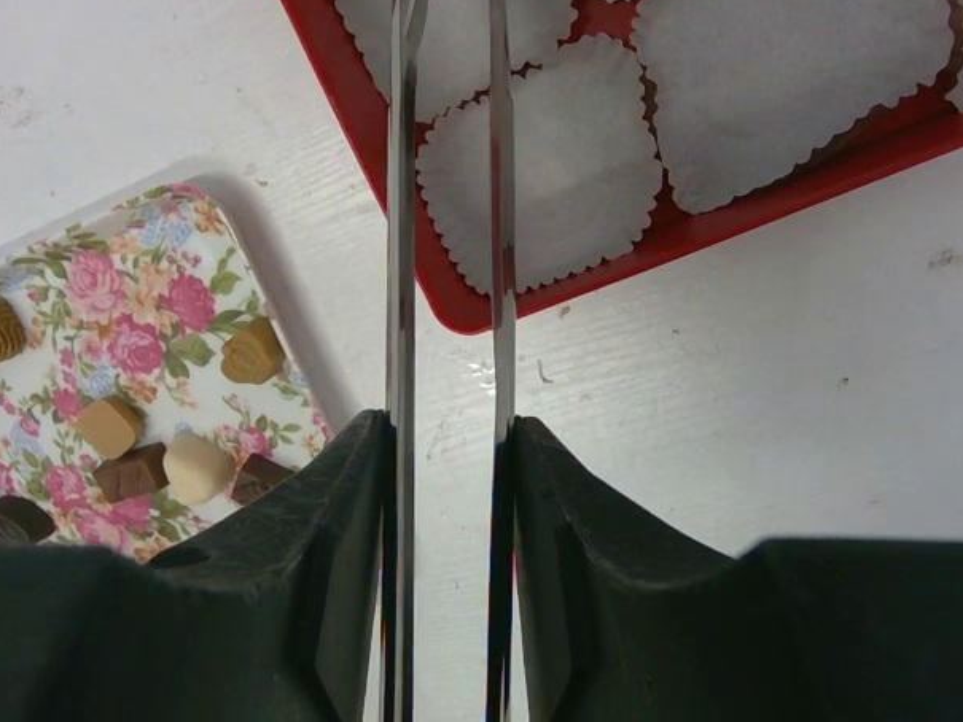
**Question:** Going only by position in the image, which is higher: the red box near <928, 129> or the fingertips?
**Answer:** the red box near <928, 129>

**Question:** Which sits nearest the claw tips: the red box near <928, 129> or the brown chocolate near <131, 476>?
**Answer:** red box

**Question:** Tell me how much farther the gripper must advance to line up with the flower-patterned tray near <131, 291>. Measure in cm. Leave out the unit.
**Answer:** 13.3

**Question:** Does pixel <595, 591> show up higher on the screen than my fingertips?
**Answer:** no

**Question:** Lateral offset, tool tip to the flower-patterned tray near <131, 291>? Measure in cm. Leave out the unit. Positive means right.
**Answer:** -14.5

